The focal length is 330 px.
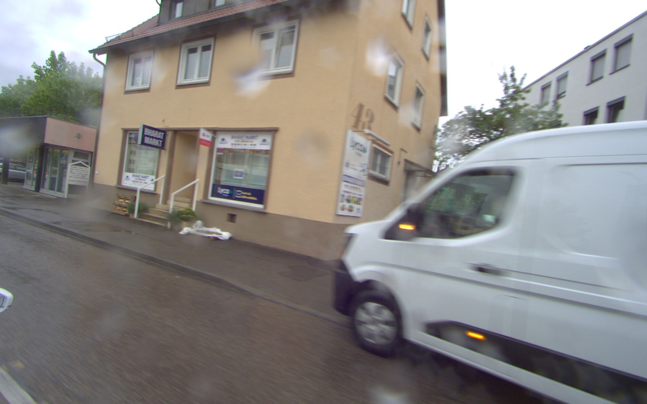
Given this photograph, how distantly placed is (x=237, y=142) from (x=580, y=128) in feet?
31.6

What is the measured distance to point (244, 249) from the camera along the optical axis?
9.08 metres

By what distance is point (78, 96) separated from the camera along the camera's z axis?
3024 centimetres

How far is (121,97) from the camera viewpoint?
14527 mm

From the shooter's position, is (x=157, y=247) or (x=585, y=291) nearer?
(x=585, y=291)

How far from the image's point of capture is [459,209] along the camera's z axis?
3233 mm

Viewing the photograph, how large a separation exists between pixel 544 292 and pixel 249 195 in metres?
8.87

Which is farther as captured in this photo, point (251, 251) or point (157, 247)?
point (251, 251)

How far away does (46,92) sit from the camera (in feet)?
100

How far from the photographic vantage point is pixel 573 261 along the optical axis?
101 inches

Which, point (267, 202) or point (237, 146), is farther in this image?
point (237, 146)

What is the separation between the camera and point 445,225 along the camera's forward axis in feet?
10.9

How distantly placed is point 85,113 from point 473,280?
121ft

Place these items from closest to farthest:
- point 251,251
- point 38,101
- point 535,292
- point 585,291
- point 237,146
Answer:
1. point 585,291
2. point 535,292
3. point 251,251
4. point 237,146
5. point 38,101

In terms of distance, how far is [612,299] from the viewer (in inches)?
93.0

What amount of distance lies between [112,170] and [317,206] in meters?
10.8

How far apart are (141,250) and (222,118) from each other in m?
5.28

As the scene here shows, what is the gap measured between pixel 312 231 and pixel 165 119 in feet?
25.6

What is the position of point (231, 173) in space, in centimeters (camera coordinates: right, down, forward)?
(-322, -125, 1147)

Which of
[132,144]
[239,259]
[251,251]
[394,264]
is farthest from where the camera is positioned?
[132,144]

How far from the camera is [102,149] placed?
49.7 feet

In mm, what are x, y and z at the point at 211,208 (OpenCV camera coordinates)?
(-3805, -92, 11142)

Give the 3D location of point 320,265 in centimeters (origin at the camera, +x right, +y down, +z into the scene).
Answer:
(-11, 136, 867)
